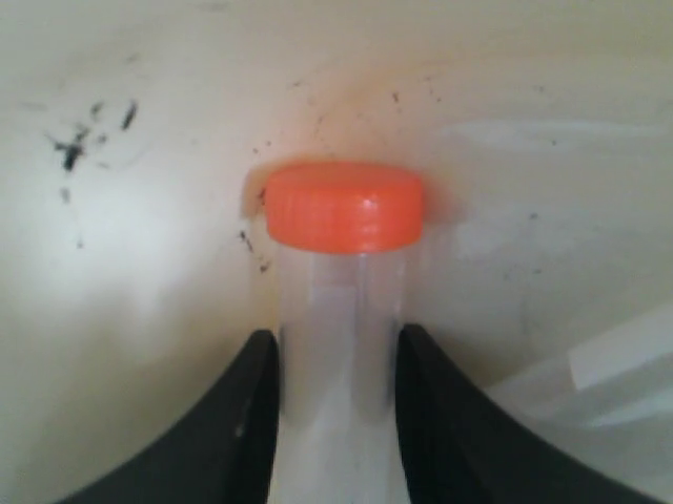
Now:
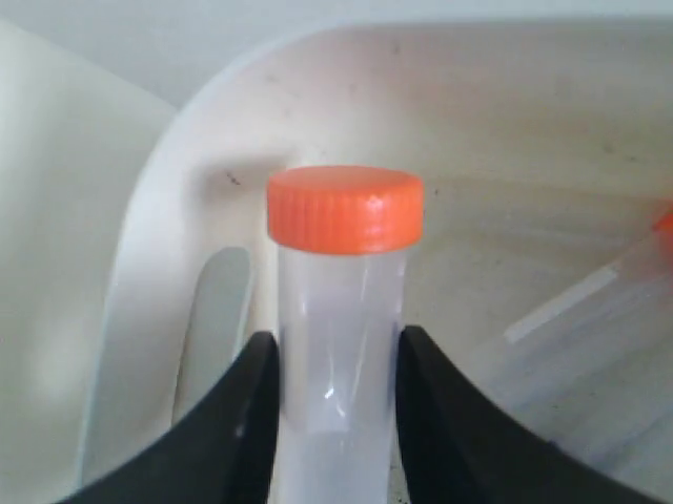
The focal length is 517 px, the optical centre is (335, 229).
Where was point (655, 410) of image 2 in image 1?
out of view
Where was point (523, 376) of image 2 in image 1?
[575, 424]
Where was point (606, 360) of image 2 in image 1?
out of view
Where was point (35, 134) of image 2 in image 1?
out of view
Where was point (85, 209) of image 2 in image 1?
out of view
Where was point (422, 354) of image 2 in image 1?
on the gripper
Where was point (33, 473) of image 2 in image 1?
out of view
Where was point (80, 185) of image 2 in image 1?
out of view
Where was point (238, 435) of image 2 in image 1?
on the gripper
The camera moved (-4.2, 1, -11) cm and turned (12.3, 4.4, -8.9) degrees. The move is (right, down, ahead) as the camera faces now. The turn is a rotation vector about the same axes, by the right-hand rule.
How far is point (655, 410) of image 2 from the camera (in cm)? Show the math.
In image 1: out of view, so can't triangulate
Depth by eye ≈ 19.1 cm
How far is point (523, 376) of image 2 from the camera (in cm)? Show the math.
In image 1: (575, 424)
Lens distortion: small
With the camera's turn undone = (575, 424) rotated by (-12.3, -4.4, 8.9) degrees = (509, 592)
Parallax in y = 592 − 376 = 216 px
Pixels from centre = 592 − 229 = 363 px
Depth = (focal length × move down − pixels from centre × move ahead) ÷ parallax = (517 × 1 − 363 × (-11)) ÷ 216 = (517 − (-3993)) ÷ 216 = 4510 ÷ 216 = 20.9 cm
